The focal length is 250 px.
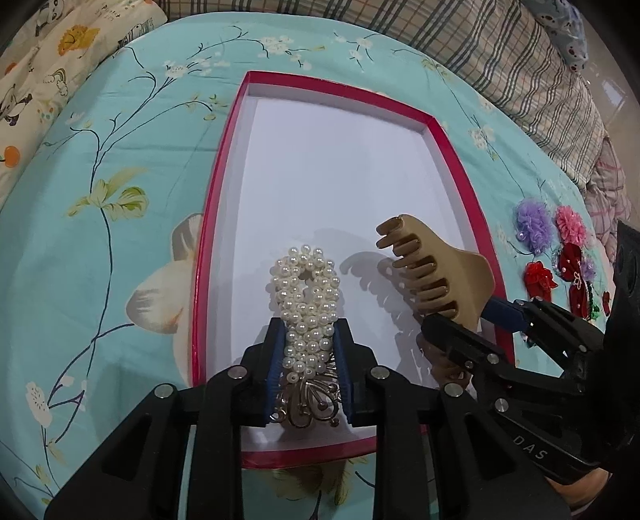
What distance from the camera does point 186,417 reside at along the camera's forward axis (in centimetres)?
6.3

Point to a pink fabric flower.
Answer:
[570,223]

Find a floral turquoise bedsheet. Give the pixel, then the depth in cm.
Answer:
[119,280], 11.5 cm

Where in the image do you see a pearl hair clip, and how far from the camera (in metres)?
(308, 296), 0.130 metres

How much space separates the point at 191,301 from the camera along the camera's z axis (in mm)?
123

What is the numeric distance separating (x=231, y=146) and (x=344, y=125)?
0.113m

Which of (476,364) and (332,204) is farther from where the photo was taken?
(332,204)

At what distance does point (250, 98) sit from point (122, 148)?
0.126m

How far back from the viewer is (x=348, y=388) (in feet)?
0.245

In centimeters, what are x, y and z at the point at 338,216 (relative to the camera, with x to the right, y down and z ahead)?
(2.1, -3.2, 16.7)

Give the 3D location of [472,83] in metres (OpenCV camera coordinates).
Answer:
(0.327, -0.357, 0.310)

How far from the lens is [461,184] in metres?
0.196

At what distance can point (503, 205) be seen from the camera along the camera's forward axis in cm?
25.9

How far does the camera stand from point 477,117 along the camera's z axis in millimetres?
284

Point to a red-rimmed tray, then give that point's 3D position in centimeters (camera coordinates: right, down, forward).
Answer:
(452, 159), at (14.7, -10.4, 20.5)

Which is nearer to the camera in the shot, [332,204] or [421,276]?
[421,276]

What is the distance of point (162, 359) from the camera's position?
0.346 feet

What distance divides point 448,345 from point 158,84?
0.335 metres

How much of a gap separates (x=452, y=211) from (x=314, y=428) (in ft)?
0.704

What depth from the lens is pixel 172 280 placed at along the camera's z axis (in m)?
0.125

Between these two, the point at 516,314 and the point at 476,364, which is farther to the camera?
the point at 516,314
